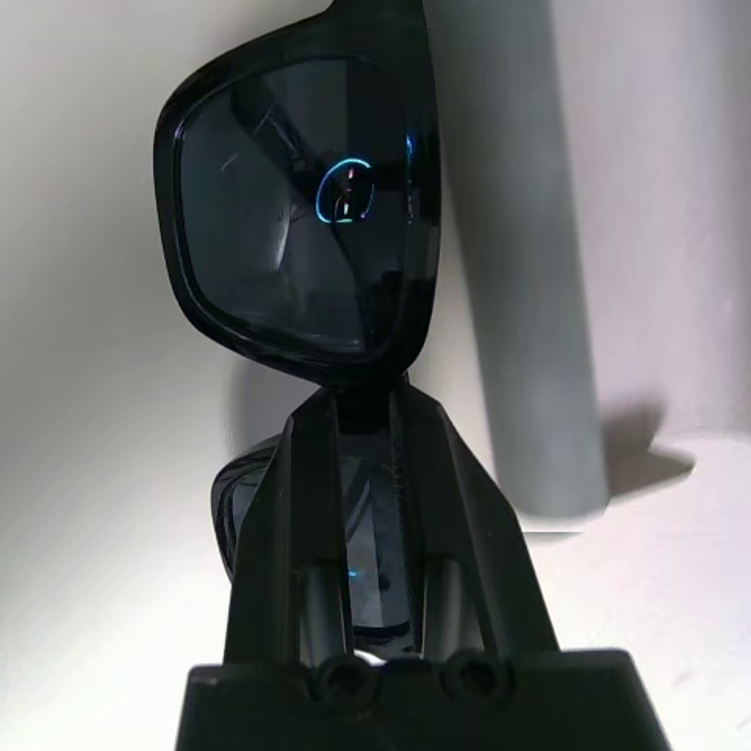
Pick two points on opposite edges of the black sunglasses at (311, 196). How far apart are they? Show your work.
True span ≈ 5.5 cm
Edges: (157, 201), (440, 192)
Span in pixels = √((440 − 157)² + (201 − 192)²) = 283 px
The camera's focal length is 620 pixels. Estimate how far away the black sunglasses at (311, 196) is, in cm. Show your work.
Depth = focal length × true span ÷ span in pixels = 620 × 5.5 ÷ 283 = 12.0 cm
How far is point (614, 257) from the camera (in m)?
0.192
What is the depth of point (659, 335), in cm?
20.0
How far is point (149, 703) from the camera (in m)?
0.183
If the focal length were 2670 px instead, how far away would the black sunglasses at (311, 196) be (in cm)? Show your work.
Depth = focal length × true span ÷ span in pixels = 2670 × 5.5 ÷ 283 = 51.9 cm
